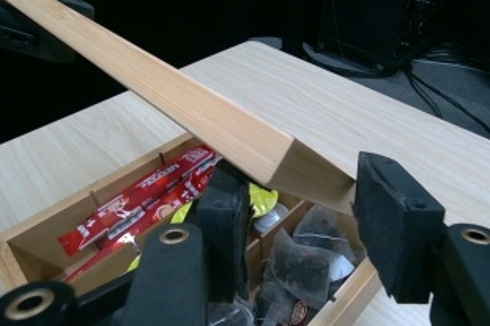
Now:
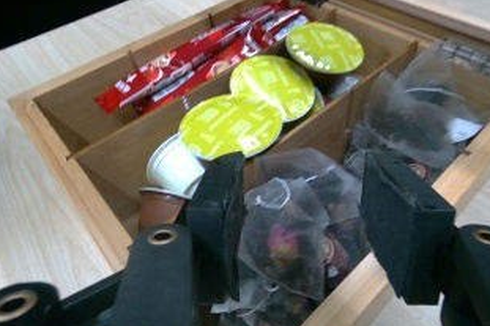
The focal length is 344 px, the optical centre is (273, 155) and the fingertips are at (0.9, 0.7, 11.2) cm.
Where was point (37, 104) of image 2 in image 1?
[10, 246]
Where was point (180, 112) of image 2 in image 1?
[129, 253]
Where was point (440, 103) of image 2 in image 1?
[327, 246]
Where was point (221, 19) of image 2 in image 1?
[171, 156]
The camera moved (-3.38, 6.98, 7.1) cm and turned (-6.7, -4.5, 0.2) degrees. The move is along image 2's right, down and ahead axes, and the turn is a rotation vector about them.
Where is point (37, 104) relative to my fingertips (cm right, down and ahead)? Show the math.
Match in image 1: (10, 246)
Lens distortion: small
With the camera's turn undone = (10, 246) rotated by (6.7, 4.5, -0.2) degrees = (56, 201)
Parallax in y = 201 - 104 = 97 px
Pixels from centre = 201 - 155 = 46 px
Depth = (focal length · move down - pixels from centre · move ahead) / parallax = (344 · 6.98 - 46 · 7.1) / 97 = (2401.12 - 326.6) / 97 = 2074.52 / 97 = 21.4 cm
Right of the camera ≈ -14.9 cm
Down from the camera ≈ -3.2 cm
Offset = (right, down, depth) - fingertips = (-14.9, -3.2, 21.4) - (0.9, 0.7, 11.2) = (-15.8, -3.9, 10.2) cm
Is that point where the fingertips would close? no
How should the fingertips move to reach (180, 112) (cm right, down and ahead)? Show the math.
Match in image 1: (129, 253)
Lens distortion: small
With the camera's turn undone = (129, 253) rotated by (6.7, 4.5, -0.2) degrees = (163, 209)
Parallax in y = 209 - 112 = 97 px
Pixels from centre = 209 - 155 = 54 px
Depth = (focal length · move down - pixels from centre · move ahead) / parallax = (344 · 6.98 - 54 · 7.1) / 97 = (2401.12 - 383.4) / 97 = 2017.72 / 97 = 20.8 cm
Right of the camera = (x - centre x) · depth / focal length = (180 - 273) · 20.8 / 344 = -5.6 cm
Down from the camera = (y - centre y) · depth / focal length = (112 - 155) · 20.8 / 344 = -2.6 cm
Offset = (right, down, depth) - fingertips = (-5.6, -2.6, 20.8) - (0.9, 0.7, 11.2) = (-6.5, -3.3, 9.6) cm
Is that point where the fingertips would close? no
